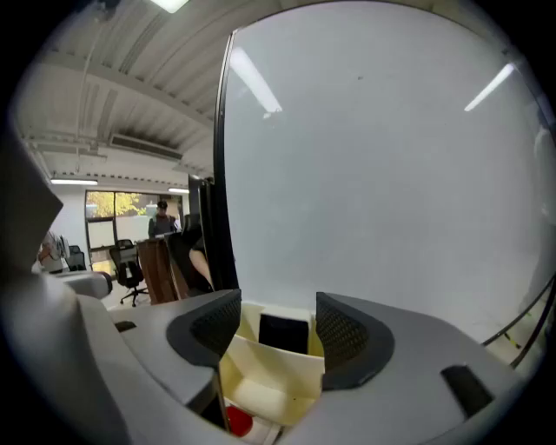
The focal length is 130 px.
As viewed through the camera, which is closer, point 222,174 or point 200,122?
point 222,174

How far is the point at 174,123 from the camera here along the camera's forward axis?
1649 millimetres

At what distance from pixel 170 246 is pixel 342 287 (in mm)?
1009

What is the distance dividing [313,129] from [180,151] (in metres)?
3.543

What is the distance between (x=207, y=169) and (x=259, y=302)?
401.7 centimetres

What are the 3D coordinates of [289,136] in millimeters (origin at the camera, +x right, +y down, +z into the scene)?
(12, -95, 130)

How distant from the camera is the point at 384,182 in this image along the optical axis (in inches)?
3.94

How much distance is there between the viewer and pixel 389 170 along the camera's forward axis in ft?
0.319

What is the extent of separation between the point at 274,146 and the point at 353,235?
12.6 centimetres

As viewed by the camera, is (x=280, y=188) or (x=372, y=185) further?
(x=280, y=188)

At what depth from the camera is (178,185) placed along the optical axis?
3517 mm

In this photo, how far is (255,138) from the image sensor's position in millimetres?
145

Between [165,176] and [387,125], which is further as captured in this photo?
[165,176]

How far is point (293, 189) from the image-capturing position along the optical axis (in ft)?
0.432

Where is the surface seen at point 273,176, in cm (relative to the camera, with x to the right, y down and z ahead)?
(-0.6, -5.0, 13.9)

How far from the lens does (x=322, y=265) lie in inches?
4.90

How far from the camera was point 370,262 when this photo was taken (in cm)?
10.7
